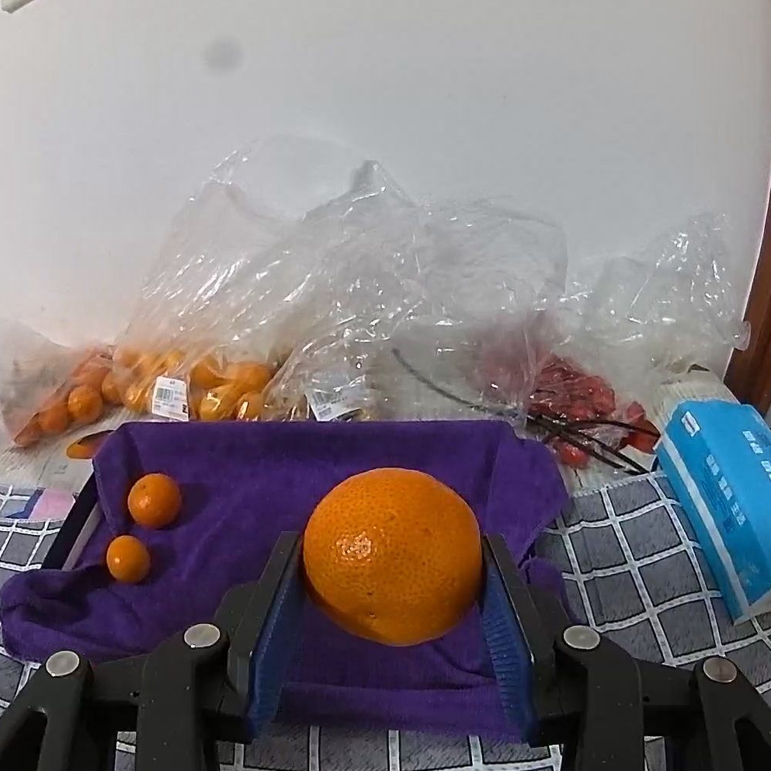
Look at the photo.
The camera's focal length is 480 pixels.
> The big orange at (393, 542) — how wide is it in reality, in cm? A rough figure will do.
4 cm.
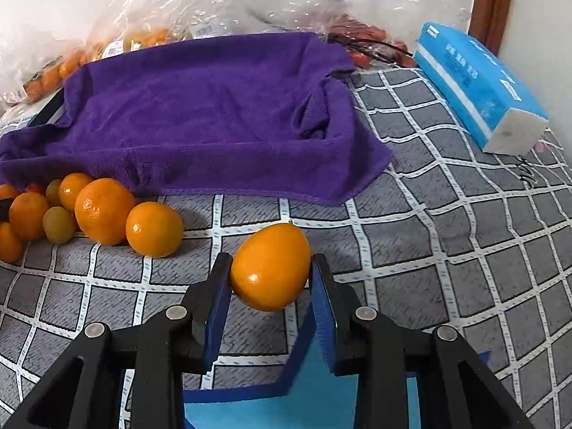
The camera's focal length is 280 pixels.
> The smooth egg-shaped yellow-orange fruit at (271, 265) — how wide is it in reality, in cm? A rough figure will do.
3 cm.
